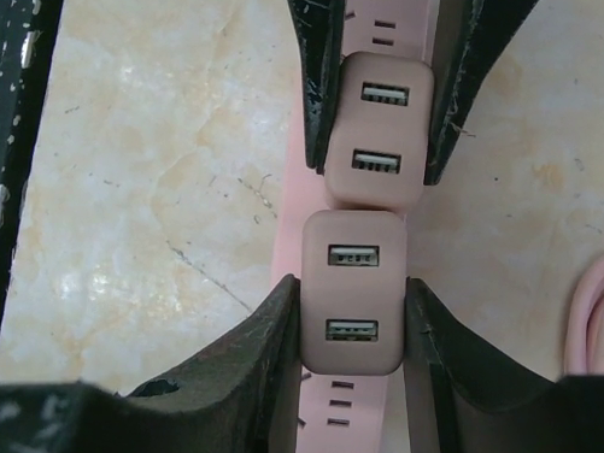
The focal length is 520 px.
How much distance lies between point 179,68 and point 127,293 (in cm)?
9.5

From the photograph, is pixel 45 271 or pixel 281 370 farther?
pixel 45 271

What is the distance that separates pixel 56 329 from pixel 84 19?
12.7cm

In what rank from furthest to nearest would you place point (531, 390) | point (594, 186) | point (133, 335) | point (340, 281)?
point (133, 335)
point (594, 186)
point (340, 281)
point (531, 390)

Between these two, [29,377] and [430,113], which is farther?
[29,377]

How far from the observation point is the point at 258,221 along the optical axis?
0.22m

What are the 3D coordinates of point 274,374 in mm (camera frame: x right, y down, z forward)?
(-4, 23, 83)

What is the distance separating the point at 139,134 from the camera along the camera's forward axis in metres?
0.22

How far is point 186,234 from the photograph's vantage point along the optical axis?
0.732 feet

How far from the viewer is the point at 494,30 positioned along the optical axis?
0.10m

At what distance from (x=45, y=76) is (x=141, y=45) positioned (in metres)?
0.04

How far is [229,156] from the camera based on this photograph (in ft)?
0.72

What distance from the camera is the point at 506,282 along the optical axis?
214 mm

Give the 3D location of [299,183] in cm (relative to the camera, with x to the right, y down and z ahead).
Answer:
(0.0, -1.7, 21.4)

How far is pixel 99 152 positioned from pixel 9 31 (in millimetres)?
57

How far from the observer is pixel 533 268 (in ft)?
0.70

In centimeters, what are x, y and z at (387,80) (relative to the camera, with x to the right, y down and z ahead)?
(2.2, -3.8, 13.3)

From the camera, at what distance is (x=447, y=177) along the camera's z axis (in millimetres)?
212

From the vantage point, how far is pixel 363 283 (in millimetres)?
124

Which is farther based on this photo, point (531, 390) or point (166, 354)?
point (166, 354)

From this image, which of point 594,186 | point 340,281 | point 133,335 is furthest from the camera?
point 133,335

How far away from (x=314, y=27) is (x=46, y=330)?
18.2 centimetres

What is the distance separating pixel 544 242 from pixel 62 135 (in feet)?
0.67
